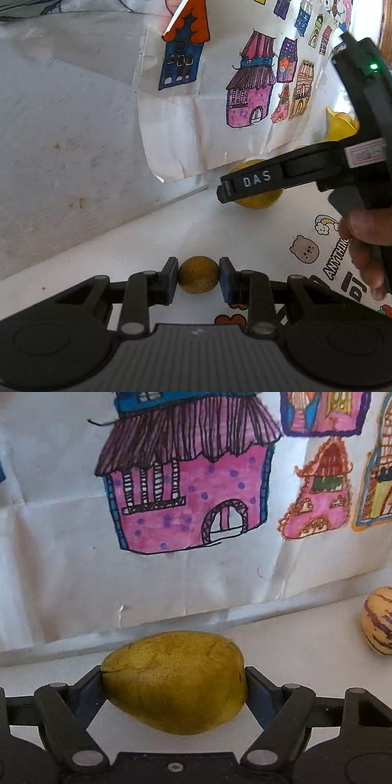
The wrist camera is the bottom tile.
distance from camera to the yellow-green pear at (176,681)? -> roughly 4.4 in
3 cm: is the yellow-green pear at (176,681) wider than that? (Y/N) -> Y
